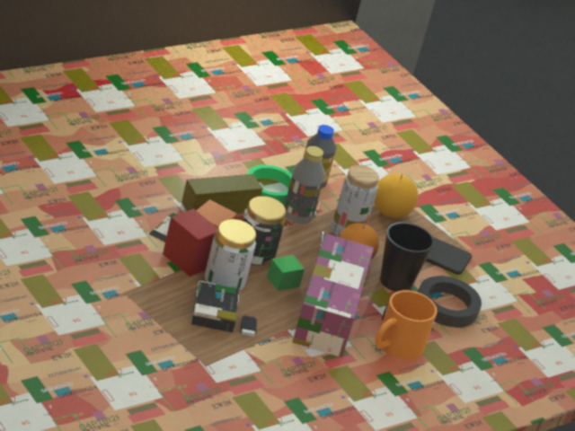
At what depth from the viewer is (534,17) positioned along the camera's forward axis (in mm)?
5879

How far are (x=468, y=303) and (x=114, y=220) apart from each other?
0.628 metres

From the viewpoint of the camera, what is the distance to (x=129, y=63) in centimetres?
350.7

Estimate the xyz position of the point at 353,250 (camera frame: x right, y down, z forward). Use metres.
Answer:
(0.111, 0.060, 3.010)

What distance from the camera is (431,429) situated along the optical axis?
2809 mm

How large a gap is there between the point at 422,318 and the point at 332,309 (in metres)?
0.184

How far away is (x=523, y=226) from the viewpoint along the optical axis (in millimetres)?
3337

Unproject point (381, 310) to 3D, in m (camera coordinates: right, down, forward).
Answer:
(0.160, 0.161, 3.033)

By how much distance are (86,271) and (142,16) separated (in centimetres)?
73.8

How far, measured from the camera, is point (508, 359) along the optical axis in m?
2.998

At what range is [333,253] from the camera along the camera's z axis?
299.1 cm

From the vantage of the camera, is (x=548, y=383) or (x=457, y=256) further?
(x=457, y=256)

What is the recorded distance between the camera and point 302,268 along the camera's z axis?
3010mm

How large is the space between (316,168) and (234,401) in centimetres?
54.1

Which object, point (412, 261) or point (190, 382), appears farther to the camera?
point (412, 261)

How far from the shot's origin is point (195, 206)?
311.7 cm

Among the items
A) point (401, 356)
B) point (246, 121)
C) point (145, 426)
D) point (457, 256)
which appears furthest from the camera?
point (246, 121)
